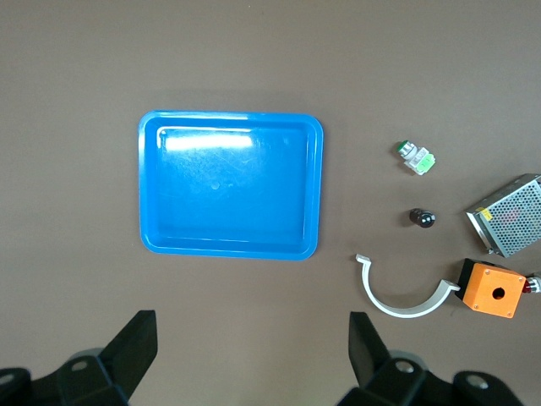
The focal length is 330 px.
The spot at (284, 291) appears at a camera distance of 25.5 inches.
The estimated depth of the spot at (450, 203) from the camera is 23.9 inches.
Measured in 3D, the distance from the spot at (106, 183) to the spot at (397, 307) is 24.4 inches.
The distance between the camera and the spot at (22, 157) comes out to 25.1 inches.
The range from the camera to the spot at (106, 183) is 25.0 inches.
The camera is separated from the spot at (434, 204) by 24.0 inches.
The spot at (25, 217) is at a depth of 25.8 inches.
